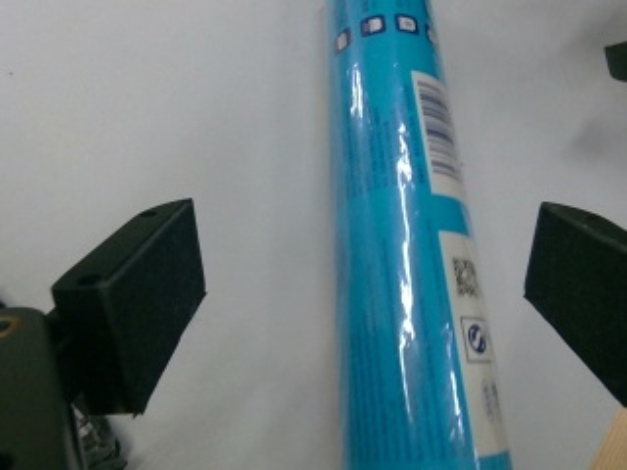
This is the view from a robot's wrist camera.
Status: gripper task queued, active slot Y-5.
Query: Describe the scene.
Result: A long, shiny blue package with white labels lies on a pale surface between two black gripper jaws. The labels carry a barcode and a square code. Parts of other dark objects and something light brown show at the edges.
Query: Which is further into the scene, the spot at pixel column 600, row 439 or the spot at pixel column 34, row 120? Return JSON.
Result: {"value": "spot at pixel column 34, row 120"}
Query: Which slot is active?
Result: The active slot is Y-5.
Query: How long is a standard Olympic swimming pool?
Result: An Olympic swimming pool is 50 metres long.
Query: The spot at pixel column 189, row 53 vs the blue tube at column 406, row 255: is the first one farther from the camera? Return JSON.
Result: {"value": true}
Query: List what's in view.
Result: Blue packaged roll, black gripper jaws, pale surface
Query: Report the depth value at the spot at pixel column 357, row 267. Give it in cm. Return JSON.
Result: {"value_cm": 16.3}
